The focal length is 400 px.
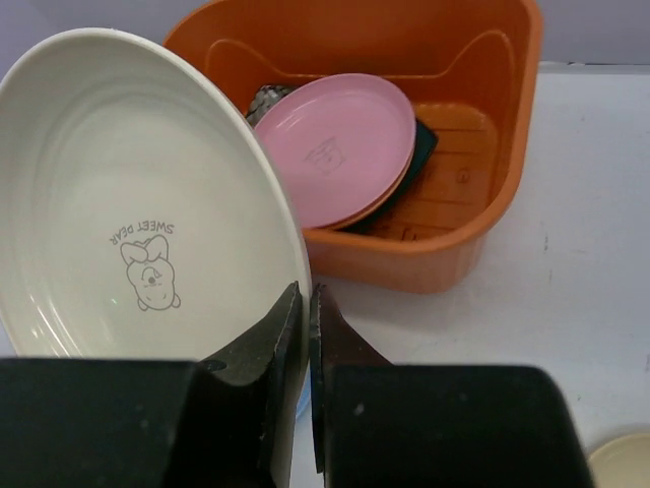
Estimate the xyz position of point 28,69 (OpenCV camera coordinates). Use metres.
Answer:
(-0.124, -0.076, 0.165)

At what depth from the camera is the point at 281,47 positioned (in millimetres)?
479

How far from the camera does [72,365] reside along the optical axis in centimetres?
3.4

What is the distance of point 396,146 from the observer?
39.0cm

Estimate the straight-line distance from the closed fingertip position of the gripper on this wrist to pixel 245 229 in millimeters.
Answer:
39

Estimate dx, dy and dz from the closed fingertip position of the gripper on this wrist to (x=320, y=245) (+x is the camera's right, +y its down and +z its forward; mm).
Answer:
(3, -20, 143)

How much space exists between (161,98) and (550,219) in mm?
389

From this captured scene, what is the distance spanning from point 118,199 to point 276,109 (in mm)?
318

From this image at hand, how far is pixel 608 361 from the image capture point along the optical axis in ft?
1.13

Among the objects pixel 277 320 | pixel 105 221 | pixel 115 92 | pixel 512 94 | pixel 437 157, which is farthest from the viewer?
pixel 437 157

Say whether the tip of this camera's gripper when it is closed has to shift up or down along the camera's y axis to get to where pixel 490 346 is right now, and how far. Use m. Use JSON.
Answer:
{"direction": "down", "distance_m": 0.074}

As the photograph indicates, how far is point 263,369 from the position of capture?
0.07 meters

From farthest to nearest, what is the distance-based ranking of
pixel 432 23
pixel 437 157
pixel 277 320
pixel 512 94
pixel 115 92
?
pixel 437 157 > pixel 432 23 > pixel 512 94 > pixel 115 92 > pixel 277 320

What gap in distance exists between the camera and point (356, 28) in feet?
1.39

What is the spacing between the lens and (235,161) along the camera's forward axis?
0.515 feet

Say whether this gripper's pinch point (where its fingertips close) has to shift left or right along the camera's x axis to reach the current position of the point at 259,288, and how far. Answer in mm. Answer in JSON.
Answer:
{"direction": "left", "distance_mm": 21}

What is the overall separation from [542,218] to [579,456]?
17.15 inches

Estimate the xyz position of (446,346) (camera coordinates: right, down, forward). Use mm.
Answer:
(118, 93, 386)

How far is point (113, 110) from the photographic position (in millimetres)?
177

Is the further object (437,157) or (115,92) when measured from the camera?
(437,157)

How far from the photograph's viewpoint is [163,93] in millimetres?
161

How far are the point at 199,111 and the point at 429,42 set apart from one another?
34.1 cm

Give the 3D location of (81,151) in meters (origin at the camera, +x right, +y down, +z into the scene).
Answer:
(-0.119, -0.048, 0.192)

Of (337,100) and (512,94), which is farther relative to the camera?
(337,100)

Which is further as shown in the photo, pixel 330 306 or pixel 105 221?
pixel 105 221

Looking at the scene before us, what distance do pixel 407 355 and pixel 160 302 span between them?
26.8 centimetres

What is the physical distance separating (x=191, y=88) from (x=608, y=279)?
397 millimetres
